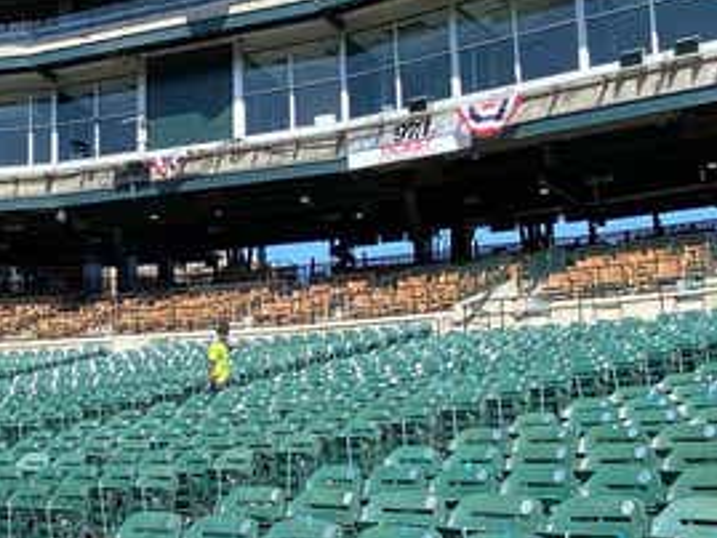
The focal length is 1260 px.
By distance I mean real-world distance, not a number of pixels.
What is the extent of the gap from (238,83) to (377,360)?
16874mm

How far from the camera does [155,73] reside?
117 ft

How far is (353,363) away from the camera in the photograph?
19.5 meters

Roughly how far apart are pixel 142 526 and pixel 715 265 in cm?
2009

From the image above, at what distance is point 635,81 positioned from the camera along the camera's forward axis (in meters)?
28.6

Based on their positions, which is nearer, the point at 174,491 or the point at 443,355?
the point at 174,491

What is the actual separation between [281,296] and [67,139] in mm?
9001

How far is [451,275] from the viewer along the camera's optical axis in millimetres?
30414

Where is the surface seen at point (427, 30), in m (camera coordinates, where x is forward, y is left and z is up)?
(32.72, -1.58, 6.01)

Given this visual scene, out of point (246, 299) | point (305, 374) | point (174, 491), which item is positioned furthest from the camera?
point (246, 299)

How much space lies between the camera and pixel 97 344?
29549 millimetres

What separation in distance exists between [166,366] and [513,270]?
10010 millimetres

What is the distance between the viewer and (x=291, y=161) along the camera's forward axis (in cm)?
3238

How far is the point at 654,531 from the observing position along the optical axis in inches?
270

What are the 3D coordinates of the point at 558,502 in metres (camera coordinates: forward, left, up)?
(7.76, -1.14, -1.39)

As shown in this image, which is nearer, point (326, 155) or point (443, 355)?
point (443, 355)

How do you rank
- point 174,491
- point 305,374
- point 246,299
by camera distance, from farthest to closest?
point 246,299 > point 305,374 > point 174,491

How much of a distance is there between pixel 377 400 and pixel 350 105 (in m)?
20.4

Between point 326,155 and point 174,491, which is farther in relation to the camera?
point 326,155

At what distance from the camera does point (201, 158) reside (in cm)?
3329

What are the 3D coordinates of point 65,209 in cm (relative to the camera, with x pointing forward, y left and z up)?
(3431, 821, 168)

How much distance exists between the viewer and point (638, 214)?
1406 inches

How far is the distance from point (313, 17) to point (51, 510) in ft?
82.1
